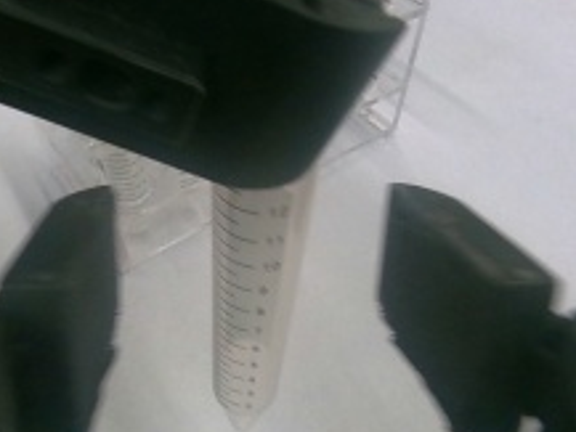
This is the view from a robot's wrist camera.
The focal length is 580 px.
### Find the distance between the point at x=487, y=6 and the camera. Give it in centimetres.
38.3 cm

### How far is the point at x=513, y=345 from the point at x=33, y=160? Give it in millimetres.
251 mm

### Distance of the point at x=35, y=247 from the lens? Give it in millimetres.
92 mm

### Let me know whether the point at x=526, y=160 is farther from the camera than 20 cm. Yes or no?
yes

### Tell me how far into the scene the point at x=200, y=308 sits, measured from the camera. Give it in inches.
8.9 in

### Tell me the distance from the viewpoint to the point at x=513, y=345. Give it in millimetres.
91 mm

